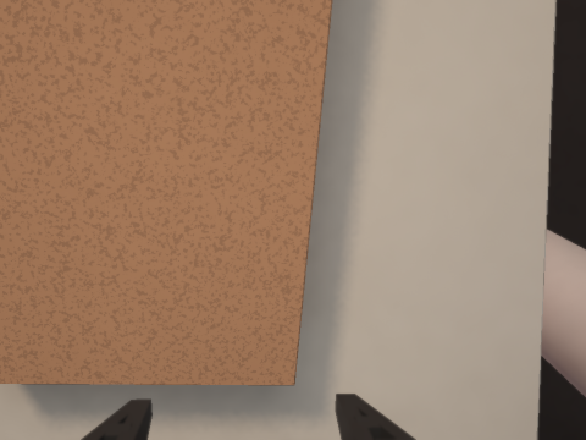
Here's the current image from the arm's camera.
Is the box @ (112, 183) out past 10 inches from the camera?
no

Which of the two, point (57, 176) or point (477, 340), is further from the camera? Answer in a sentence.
Given point (57, 176) and point (477, 340), the farther one from the lens is point (477, 340).

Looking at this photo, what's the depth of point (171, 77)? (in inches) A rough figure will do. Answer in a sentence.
In this image, the depth of point (171, 77) is roughly 7 inches.

